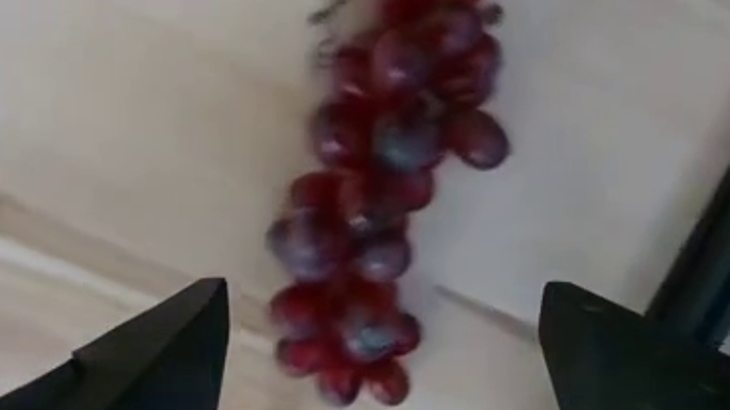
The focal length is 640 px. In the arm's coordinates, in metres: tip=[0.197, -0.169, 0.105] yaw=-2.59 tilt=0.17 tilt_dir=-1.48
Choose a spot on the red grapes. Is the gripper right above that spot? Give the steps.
Red grapes: at (381, 164)
Where the gripper would land: (359, 223)
Gap right in the image ≈ 0.007 m
Gap up in the image ≈ 0.016 m
Image right, in the arm's axes = (cos(yaw), sin(yaw)) = (cos(-2.59), sin(-2.59)) = (-0.852, -0.524)
Image up, in the arm's axes = (-sin(yaw), cos(yaw)) = (0.524, -0.852)
Move = gap right · image right + gap up · image up = 0.007 · (-0.852, -0.524) + 0.016 · (0.524, -0.852) = (0.002, -0.017) m
New position = tip + move = (0.197, -0.169) + (0.002, -0.017) = (0.199, -0.186) m
Distance to move = √(0.002² + (-0.017)²) = 0.017 m
Lined up (within 0.02 m)? 0.017 < 0.02, so yes
